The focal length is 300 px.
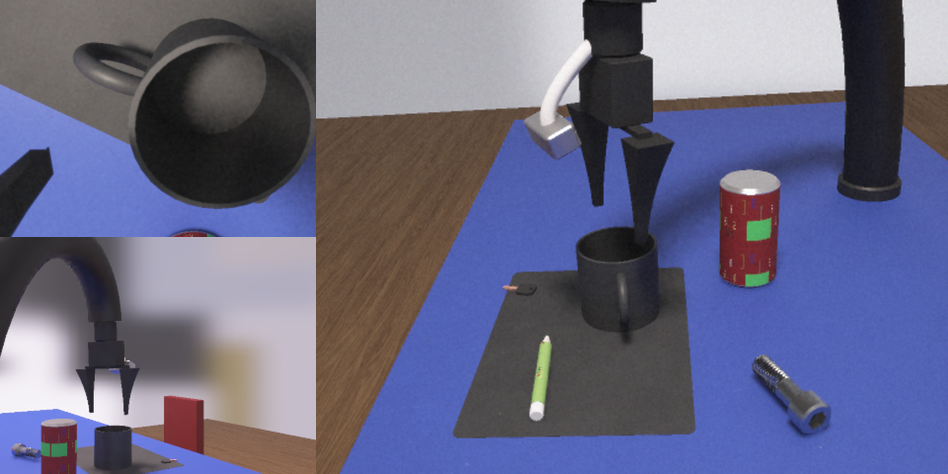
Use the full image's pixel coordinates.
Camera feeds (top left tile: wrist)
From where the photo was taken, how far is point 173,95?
213 millimetres

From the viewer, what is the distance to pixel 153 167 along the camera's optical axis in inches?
6.01

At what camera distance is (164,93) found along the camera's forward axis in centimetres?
21.3

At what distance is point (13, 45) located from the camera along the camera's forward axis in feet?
0.70

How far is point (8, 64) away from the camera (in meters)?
0.22

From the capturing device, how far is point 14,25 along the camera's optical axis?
0.21m

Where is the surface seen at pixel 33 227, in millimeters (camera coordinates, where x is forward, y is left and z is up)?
(272, 100, -88)

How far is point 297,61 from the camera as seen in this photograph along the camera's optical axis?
200mm

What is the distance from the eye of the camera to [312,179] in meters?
0.24

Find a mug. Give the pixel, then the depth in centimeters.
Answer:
[211, 112], 21.6 centimeters
